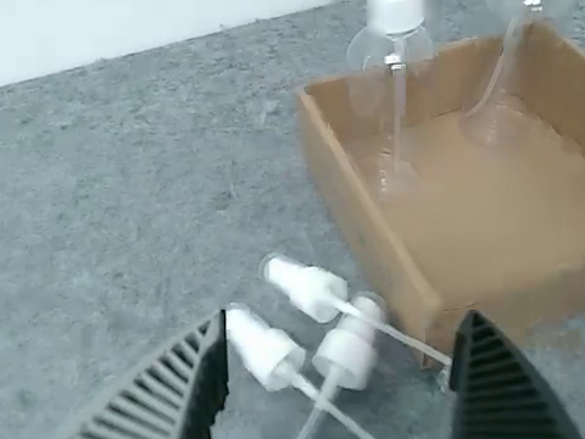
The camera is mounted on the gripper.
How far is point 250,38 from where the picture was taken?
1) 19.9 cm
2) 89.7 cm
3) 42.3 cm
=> 3) 42.3 cm
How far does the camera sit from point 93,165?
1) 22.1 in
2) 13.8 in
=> 2) 13.8 in
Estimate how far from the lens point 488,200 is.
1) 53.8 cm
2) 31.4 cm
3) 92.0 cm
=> 2) 31.4 cm
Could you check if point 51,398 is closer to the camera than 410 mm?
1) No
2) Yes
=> 2) Yes
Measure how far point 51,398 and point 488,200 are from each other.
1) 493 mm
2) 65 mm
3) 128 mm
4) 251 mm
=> 4) 251 mm
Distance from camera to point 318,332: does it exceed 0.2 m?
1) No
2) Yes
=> 2) Yes
